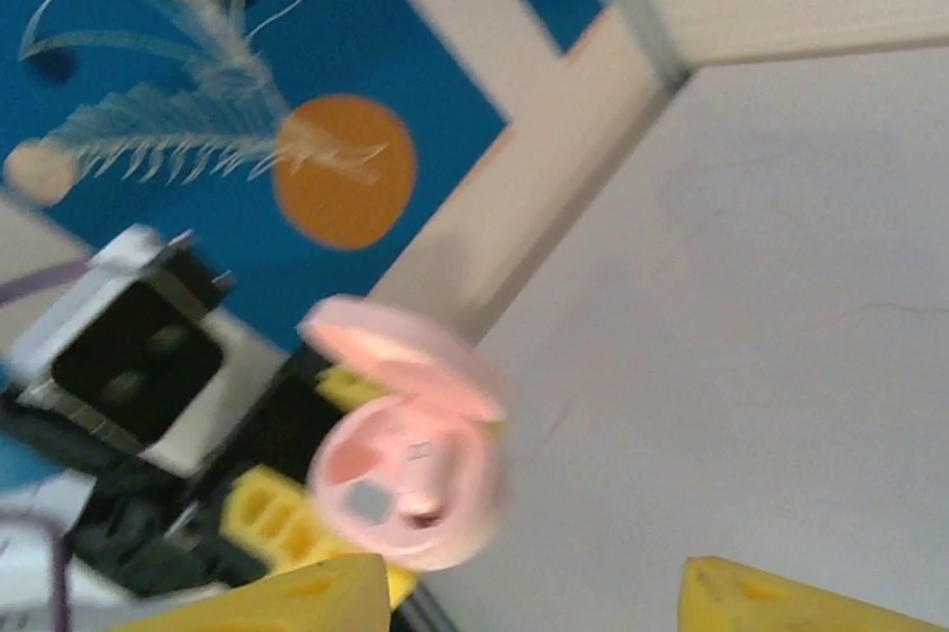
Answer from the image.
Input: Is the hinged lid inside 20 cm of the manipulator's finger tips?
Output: yes
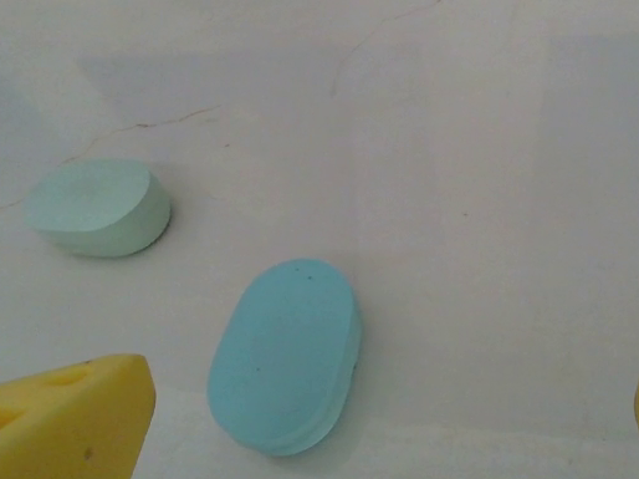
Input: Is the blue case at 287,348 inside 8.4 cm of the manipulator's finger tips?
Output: yes
